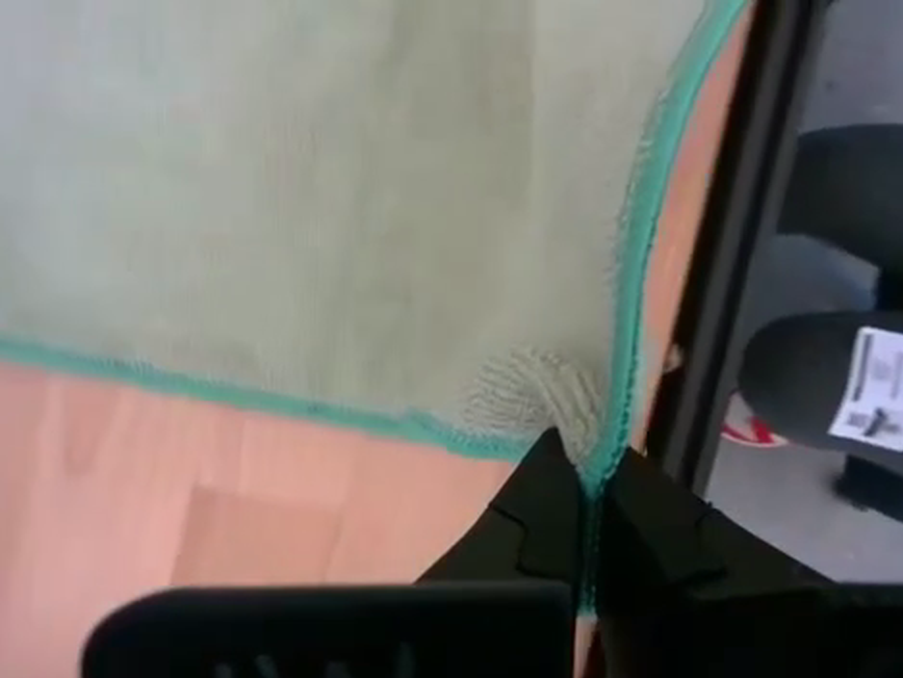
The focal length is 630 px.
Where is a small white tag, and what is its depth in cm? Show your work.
Pixel: (882, 411)
Endpoints: (871, 443), (901, 334)
Apparent size = √((901 - 871)² + (443 - 334)²) = 113 px
Actual size ≈ 9.6 cm
Distance from the camera = focal length · actual size / apparent size = 630 · 9.6 / 113 = 53.5 cm
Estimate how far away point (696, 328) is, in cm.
22.7
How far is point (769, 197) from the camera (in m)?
0.228
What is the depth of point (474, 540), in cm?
6.7
